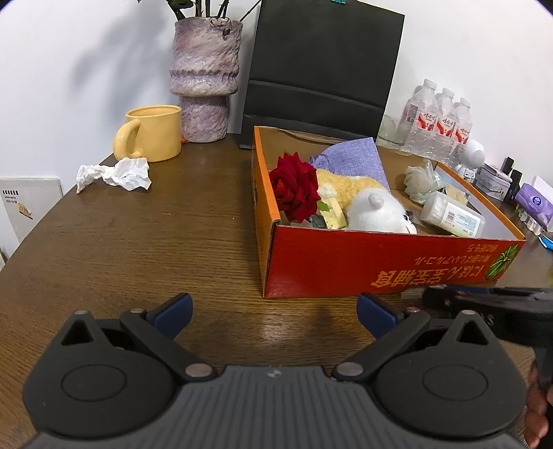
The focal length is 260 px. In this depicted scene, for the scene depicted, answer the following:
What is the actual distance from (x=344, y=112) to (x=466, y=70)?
428 millimetres

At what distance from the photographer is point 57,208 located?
24.1 centimetres

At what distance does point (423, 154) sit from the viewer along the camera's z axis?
0.538 metres

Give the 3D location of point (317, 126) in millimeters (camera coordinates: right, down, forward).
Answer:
(76, -192, 442)

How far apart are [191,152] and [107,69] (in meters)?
0.363

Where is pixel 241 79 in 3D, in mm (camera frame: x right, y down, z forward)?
(-72, -321, 476)

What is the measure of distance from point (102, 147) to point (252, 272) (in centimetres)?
60.7

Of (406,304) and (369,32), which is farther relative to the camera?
(369,32)

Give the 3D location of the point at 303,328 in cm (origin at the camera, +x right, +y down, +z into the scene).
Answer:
(2.0, 7.1, 17.8)

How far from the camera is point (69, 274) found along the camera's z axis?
17.4 centimetres

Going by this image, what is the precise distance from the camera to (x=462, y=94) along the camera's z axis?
0.479 metres

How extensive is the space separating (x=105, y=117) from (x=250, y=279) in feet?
1.964

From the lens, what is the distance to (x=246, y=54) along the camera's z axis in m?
0.438

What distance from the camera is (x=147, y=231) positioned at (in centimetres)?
23.8

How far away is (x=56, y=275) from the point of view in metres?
0.168

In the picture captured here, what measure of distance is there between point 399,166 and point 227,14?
45.5cm

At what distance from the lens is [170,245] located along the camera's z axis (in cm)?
22.7

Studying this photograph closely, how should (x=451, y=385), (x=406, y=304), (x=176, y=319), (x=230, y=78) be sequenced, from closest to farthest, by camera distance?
(x=451, y=385)
(x=176, y=319)
(x=406, y=304)
(x=230, y=78)

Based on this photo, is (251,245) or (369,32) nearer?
(251,245)

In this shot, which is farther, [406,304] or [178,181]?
[178,181]

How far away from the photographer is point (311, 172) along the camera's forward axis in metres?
0.207

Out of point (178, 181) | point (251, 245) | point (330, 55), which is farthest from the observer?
point (330, 55)

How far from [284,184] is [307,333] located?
0.119 m
